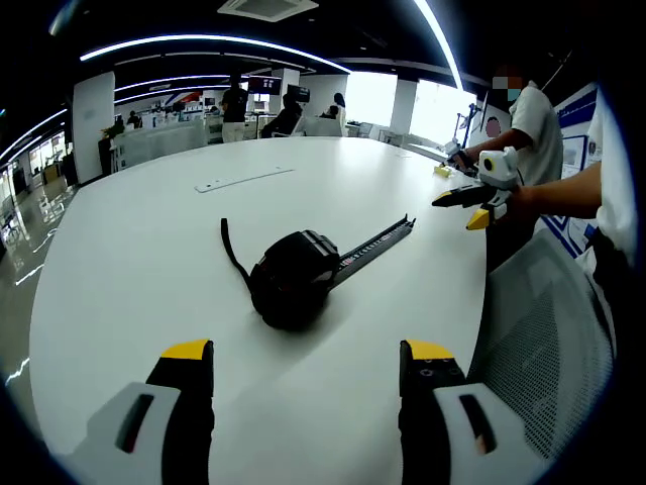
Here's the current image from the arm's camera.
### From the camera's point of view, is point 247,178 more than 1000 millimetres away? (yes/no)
no

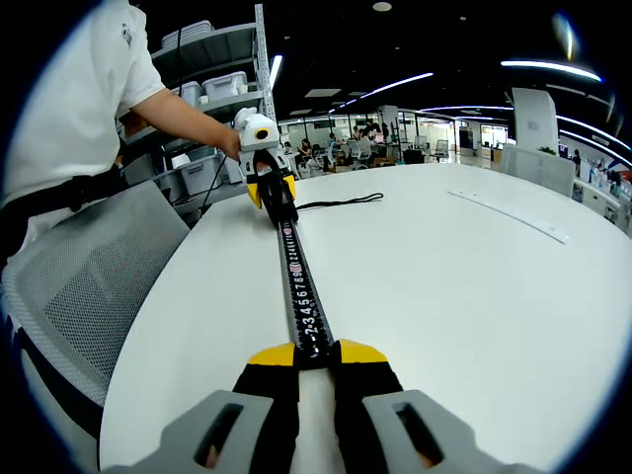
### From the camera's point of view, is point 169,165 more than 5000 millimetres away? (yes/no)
no

